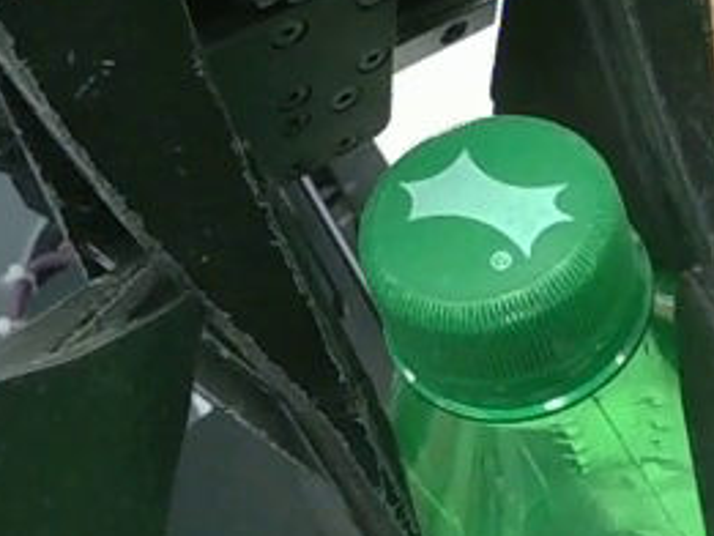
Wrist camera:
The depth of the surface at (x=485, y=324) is 12.2 centimetres.
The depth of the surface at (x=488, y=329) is 12.2 centimetres.
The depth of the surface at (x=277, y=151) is 20.0 centimetres.
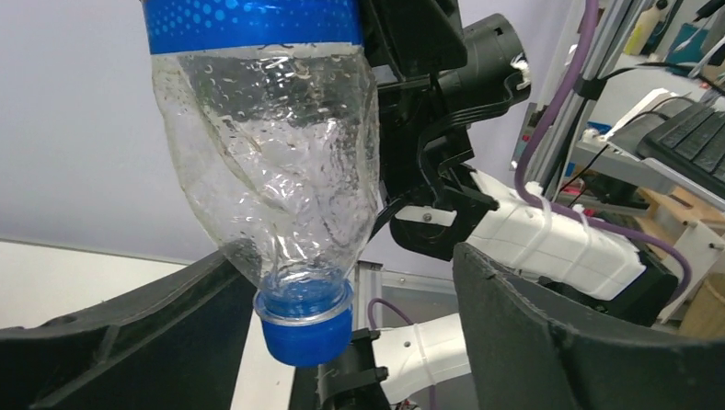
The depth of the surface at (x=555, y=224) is 31.5 centimetres.
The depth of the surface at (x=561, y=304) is 8.7 centimetres.
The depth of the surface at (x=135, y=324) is 7.4 centimetres.
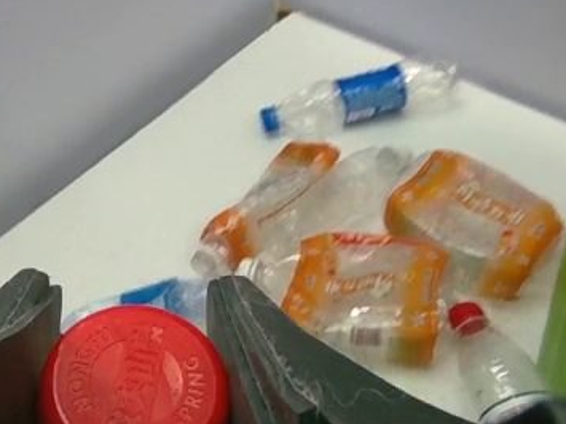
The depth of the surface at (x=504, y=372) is 61.9 centimetres.
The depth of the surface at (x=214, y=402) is 10.7 centimetres.
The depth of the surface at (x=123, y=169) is 86.9 centimetres.
